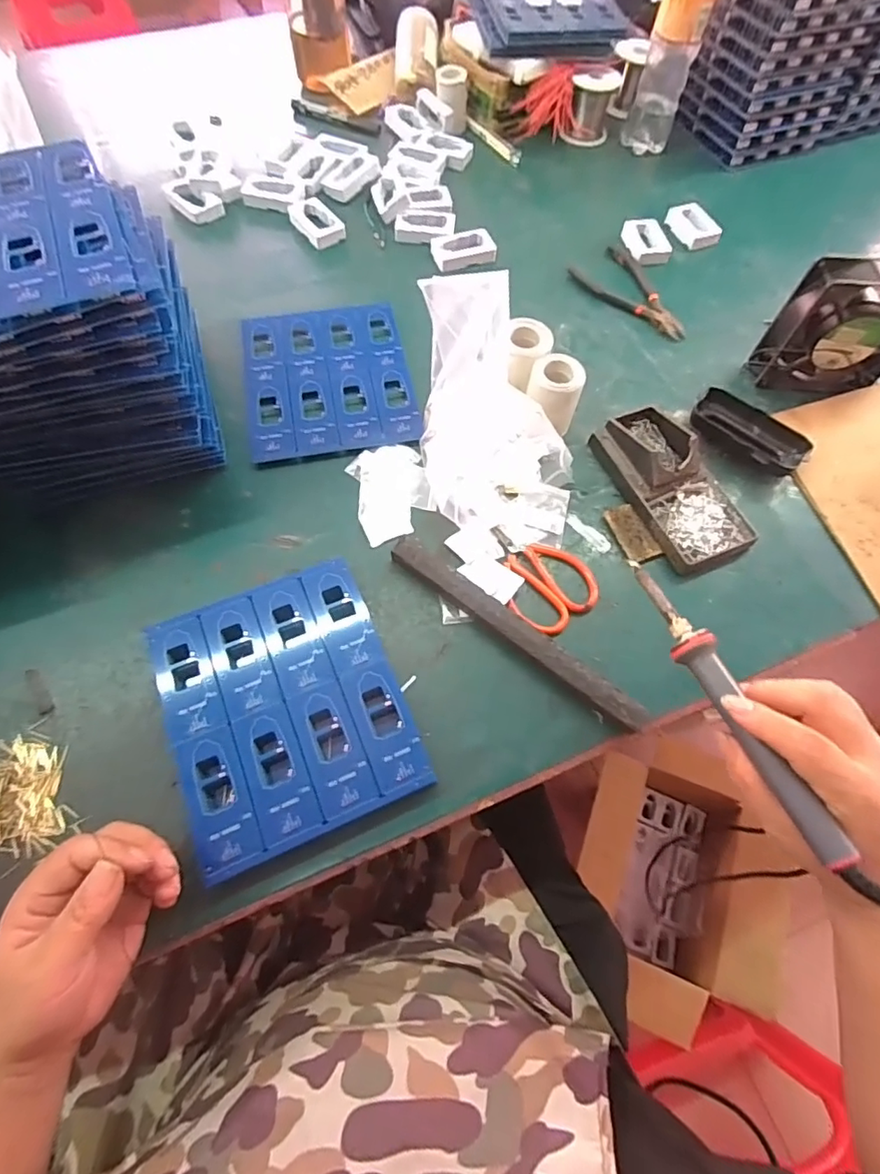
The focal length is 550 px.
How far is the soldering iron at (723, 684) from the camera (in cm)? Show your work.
Edge pixels: (633, 560), (842, 874)
Real span parallel to the image plane ≈ 22.4 cm
Span in the image = √((842 − 633)² + (874 − 560)²) = 377 px
Depth = focal length × real span / span in the image = 550 × 22.4 / 377 = 32.7 cm
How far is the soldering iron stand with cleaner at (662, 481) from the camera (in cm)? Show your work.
Edge pixels: (623, 414), (725, 564)
Real span parallel to the image plane ≈ 16.4 cm
Span in the image = √((725 − 623)² + (564 − 414)²) = 181 px
Depth = focal length × real span / span in the image = 550 × 16.4 / 181 = 49.8 cm
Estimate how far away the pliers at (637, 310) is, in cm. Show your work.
Edge pixels: (567, 268), (684, 332)
Real span parallel to the image plane ≈ 15.3 cm
Span in the image = √((684 − 567)² + (332 − 268)²) = 133 px
Depth = focal length × real span / span in the image = 550 × 15.3 / 133 = 63.3 cm
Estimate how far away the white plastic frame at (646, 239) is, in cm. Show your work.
Edge pixels: (621, 242), (670, 242)
Real span parallel to the image plane ≈ 6.0 cm
Span in the image = 670 − 621 = 49 px
Depth = focal length × real span / span in the image = 550 × 6.0 / 49 = 67.3 cm
